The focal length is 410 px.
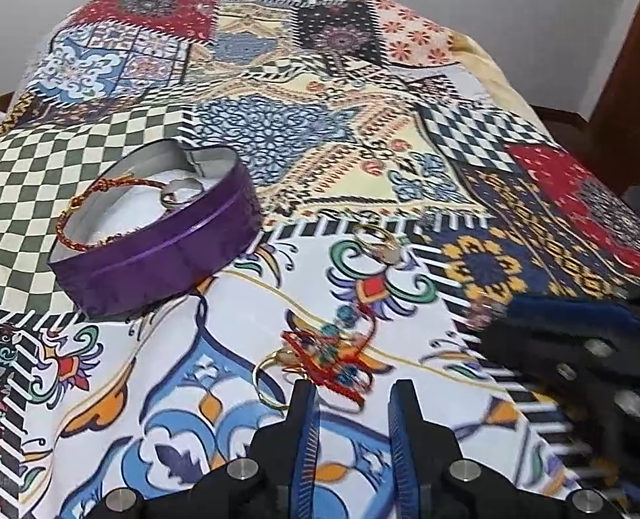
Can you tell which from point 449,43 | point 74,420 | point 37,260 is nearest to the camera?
point 74,420

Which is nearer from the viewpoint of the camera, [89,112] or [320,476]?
[320,476]

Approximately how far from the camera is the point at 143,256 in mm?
151

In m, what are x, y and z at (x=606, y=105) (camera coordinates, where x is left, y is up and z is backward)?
(-1.450, 0.843, -1.607)

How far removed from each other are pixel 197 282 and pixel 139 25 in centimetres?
54.1

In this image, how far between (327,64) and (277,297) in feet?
1.17

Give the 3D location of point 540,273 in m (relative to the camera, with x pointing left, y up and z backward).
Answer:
(-0.109, -0.005, -0.180)

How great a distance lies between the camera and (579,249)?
22.4cm

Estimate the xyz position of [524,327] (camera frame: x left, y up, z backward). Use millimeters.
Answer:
(-69, -22, -124)

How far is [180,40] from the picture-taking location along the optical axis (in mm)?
527

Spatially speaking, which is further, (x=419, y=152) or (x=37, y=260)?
(x=419, y=152)

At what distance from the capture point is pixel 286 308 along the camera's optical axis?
5.98 inches

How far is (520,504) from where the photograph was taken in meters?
0.06

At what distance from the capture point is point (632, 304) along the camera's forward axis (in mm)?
119

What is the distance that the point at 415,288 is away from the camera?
16.4 cm

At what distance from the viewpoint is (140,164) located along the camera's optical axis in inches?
8.33

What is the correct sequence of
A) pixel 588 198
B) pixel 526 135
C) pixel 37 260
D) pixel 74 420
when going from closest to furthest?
1. pixel 74 420
2. pixel 37 260
3. pixel 588 198
4. pixel 526 135

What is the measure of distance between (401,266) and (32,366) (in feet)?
0.58

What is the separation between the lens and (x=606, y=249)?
9.12 inches

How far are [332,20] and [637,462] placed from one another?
0.75 metres

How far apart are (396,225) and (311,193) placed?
0.147 feet

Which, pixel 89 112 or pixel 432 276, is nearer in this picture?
pixel 432 276

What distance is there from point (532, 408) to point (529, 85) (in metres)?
2.09
